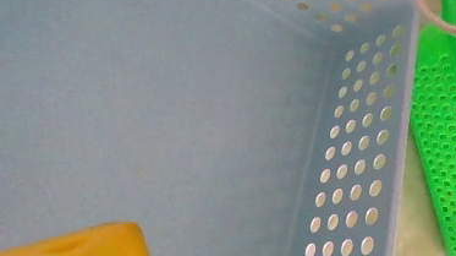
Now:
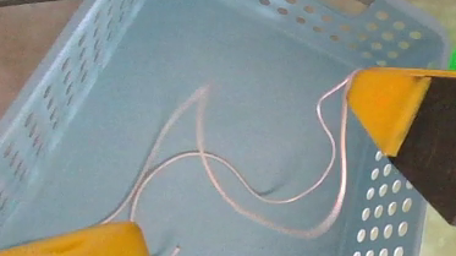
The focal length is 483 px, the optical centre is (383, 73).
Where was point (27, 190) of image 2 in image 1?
out of view
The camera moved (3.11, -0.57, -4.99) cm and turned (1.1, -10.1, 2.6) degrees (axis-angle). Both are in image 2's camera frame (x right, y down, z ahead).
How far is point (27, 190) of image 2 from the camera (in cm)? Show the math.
Match in image 1: out of view, so can't triangulate
Depth by eye ≈ 25.3 cm
